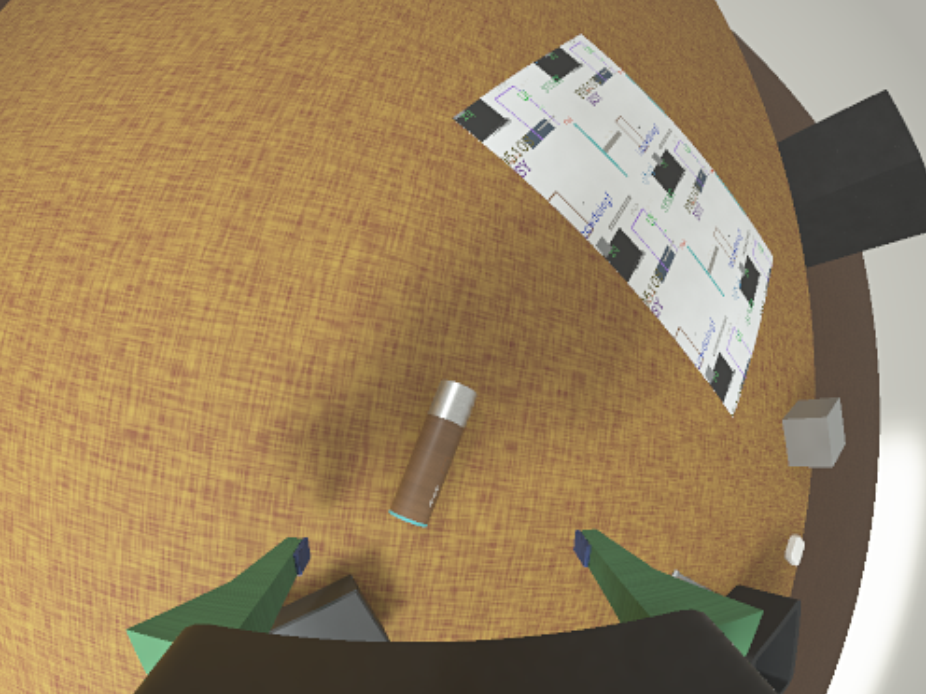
- the sheet of paper located at <635, 200> offset from gripper (L/R) (millimetres; count right as positive): 142
- TCP to the sheet of paper located at <635, 200> along tool axis (millimetres): 132
- lateral correction for the plug located at <794, 549> (millimetres; positive means right): 354
- the cube located at <814, 431> left or right of hand: right
- fingers to the plug located at <794, 549> forward along the gripper's pointing direction (millimetres): 125
- TCP to the spot at pixel <463, 344> along tool axis (millimetres): 65
- the spot at pixel <400, 316> lateral side relative to the gripper: left
- the battery located at <434, 454> from fingertips, gripper axes (millimetres; use signs: + is right and up and forward): [-3, 29, 30]
